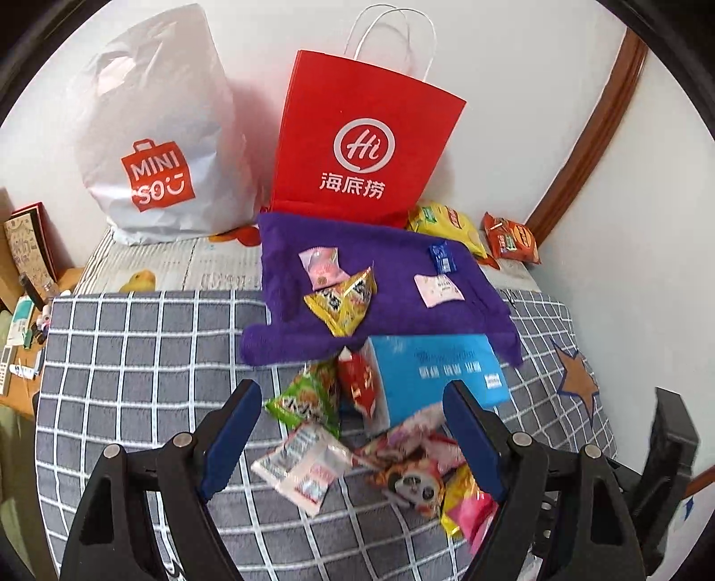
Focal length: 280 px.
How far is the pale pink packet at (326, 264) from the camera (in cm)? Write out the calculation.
Real span ≈ 4.4 cm
Edge pixels: (307, 273), (337, 260)
Span in pixels = √((337 − 307)² + (273 − 260)²) = 33 px
Distance = focal length × real span ÷ span in pixels = 280 × 4.4 ÷ 33 = 37.3 cm
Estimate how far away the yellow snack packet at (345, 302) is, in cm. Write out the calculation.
Real span ≈ 5.3 cm
Edge pixels: (337, 283), (357, 327)
Span in pixels = √((357 − 337)² + (327 − 283)²) = 48 px
Distance = focal length × real span ÷ span in pixels = 280 × 5.3 ÷ 48 = 30.9 cm
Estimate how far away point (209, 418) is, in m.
0.08
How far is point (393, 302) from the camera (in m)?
0.37
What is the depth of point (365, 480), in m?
0.22
